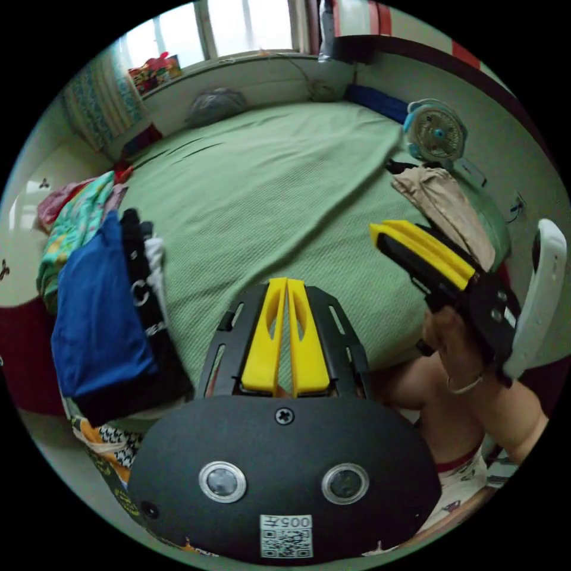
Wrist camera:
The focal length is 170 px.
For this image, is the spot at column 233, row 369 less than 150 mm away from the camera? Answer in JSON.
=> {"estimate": true}
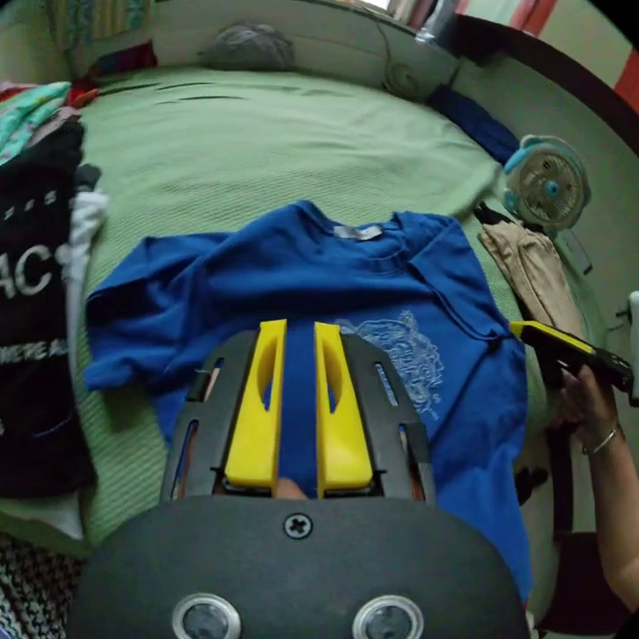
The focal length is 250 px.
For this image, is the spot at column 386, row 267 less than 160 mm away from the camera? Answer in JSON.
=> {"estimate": false}
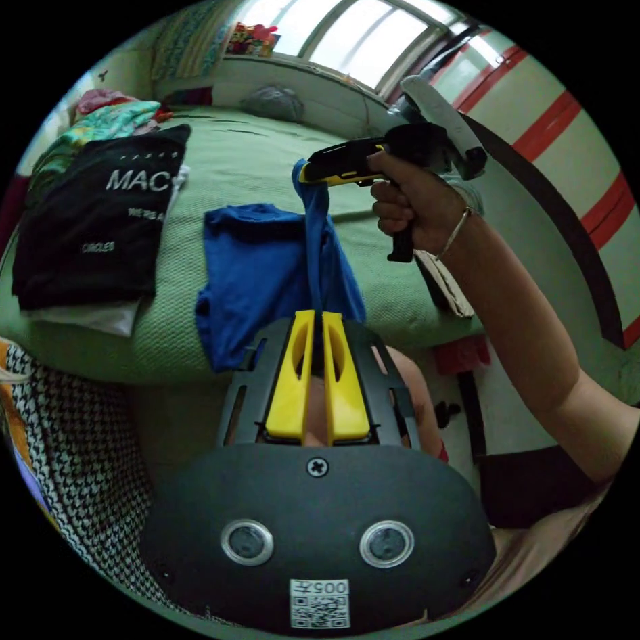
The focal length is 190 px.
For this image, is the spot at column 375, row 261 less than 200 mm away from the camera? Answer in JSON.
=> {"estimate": false}
